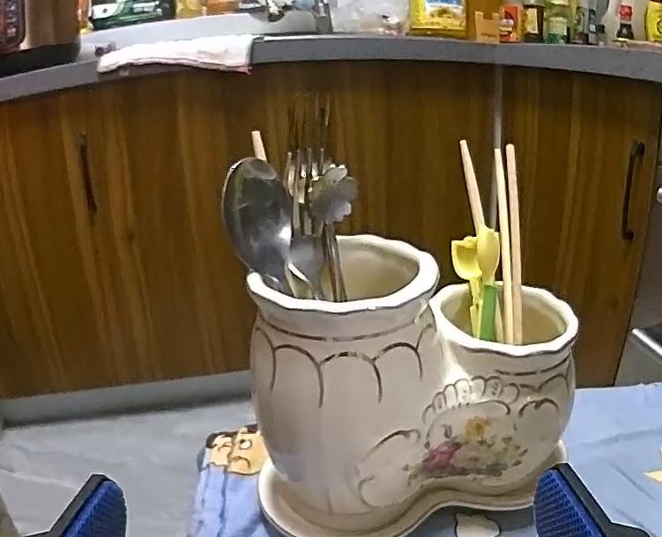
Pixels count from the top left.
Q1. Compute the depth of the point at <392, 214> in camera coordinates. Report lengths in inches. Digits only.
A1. 44.8

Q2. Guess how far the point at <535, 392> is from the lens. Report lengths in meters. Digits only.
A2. 0.245

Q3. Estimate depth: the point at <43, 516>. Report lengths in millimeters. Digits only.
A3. 879

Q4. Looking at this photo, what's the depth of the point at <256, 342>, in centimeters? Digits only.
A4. 24.1

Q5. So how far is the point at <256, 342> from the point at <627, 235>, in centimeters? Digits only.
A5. 70.0

